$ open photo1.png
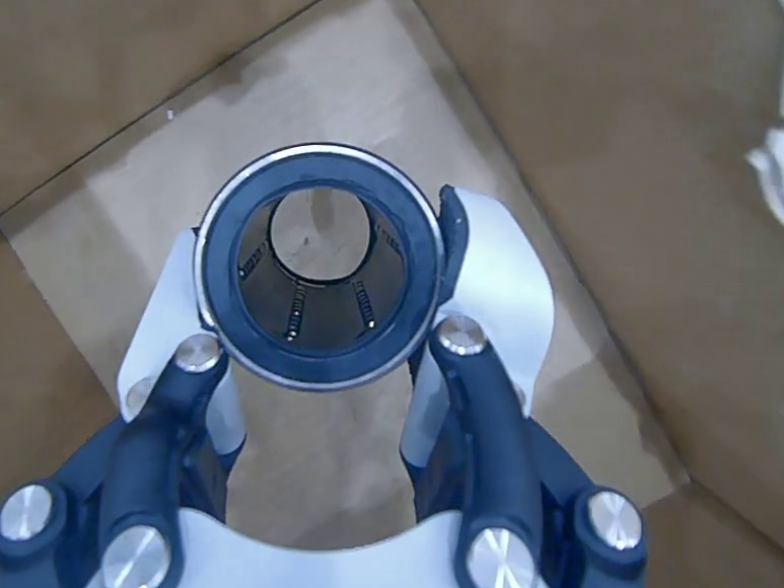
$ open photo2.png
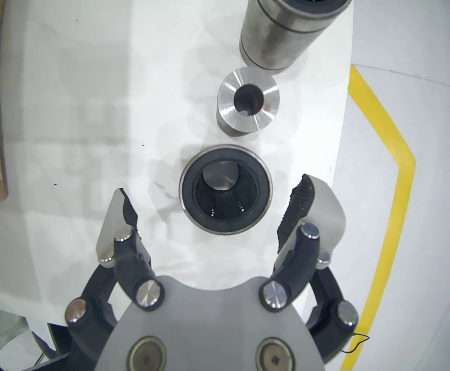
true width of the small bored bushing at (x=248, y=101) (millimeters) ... 38
